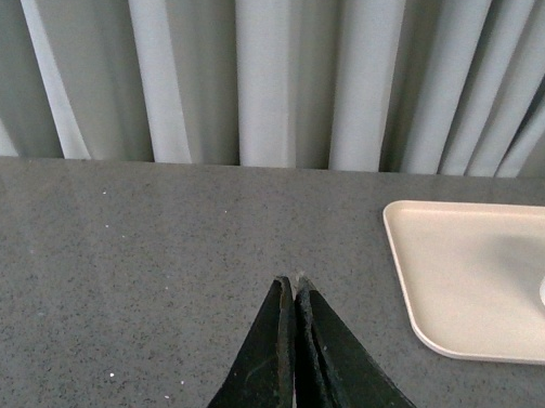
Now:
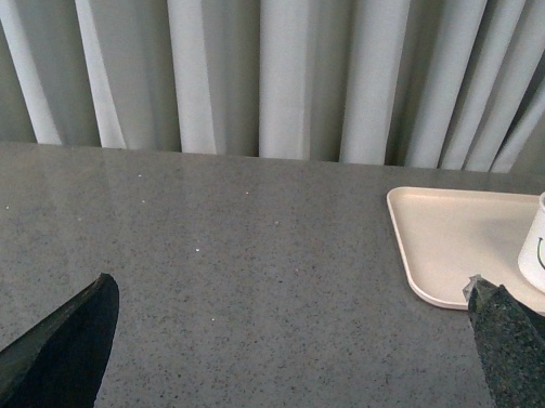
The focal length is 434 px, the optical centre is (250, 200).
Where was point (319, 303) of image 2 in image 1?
hidden
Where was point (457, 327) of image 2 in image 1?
[470, 383]
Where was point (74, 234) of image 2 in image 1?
[24, 271]
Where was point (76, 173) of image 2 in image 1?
[32, 192]
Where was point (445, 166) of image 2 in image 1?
[446, 171]
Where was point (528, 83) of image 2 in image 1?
[539, 80]
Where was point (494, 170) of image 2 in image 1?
[500, 175]
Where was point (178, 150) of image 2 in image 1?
[149, 160]
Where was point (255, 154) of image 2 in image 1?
[235, 161]
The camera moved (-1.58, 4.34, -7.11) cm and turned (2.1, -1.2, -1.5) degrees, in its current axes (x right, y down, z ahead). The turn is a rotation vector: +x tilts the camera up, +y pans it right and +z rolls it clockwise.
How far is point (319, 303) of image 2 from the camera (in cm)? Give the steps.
In image 1: hidden, so can't triangulate
Estimated depth ≈ 42.6 cm
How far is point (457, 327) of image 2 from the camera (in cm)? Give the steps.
In image 1: (470, 383)
Lens distortion: small
Without the rotation = (470, 383) rotated by (-2.1, 1.2, 1.5) degrees = (480, 410)
Shift in y = 410 − 327 = 83 px
Pixels from centre = 410 − 200 = 210 px
Depth = (focal length × move down − pixels from centre × move ahead) / shift = (434 × 4.34 − 210 × (-7.11)) / 83 = (1883.56 − (-1493.1)) / 83 = 3376.66 / 83 = 40.7 cm
